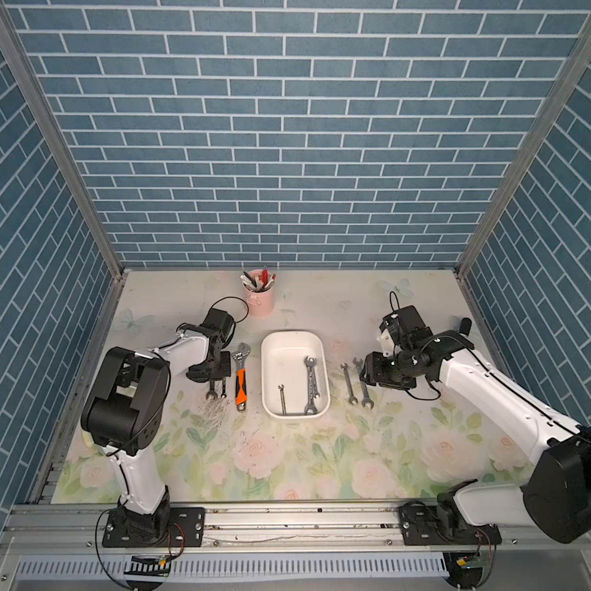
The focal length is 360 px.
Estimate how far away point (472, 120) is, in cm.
89.1
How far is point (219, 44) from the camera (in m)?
0.76
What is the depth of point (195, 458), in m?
0.85
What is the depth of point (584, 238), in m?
0.78
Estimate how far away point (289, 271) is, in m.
1.23
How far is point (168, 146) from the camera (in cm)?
93.7
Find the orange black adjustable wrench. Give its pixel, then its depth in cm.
(244, 350), 101.9 cm
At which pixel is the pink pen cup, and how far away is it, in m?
(256, 304), 1.045 m
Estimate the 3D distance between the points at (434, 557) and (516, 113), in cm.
101.3
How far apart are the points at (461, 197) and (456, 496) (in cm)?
80.6
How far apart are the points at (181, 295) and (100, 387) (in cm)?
66.9
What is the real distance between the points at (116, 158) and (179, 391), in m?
0.64
